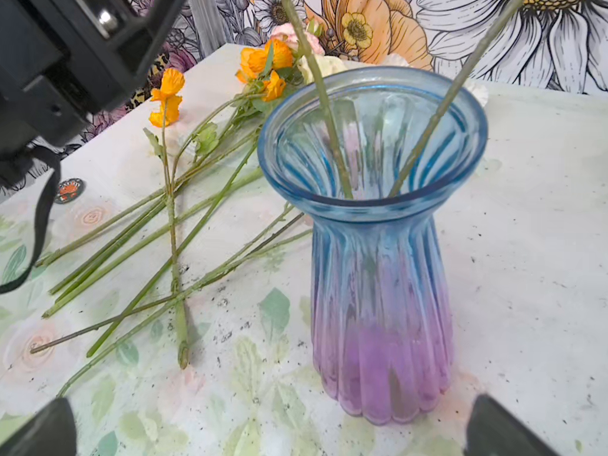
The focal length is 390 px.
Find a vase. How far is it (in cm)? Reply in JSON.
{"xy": [381, 302], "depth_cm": 21.1}
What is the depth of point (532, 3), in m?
0.50
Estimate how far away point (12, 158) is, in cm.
15.3
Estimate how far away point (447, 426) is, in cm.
28.5
